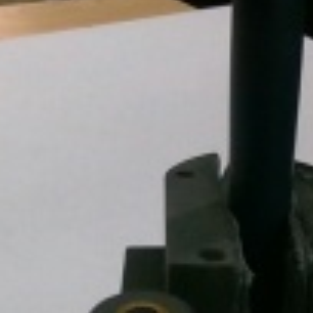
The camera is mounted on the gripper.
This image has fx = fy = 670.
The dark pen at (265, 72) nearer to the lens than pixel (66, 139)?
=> Yes.
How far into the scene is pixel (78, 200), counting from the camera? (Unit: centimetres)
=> 31.4 cm.
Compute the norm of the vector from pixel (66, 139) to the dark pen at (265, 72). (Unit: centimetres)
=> 28.2 cm.
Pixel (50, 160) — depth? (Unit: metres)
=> 0.340 m.
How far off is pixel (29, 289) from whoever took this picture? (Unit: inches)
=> 10.0 in.
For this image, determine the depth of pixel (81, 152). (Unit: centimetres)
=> 35.5 cm.
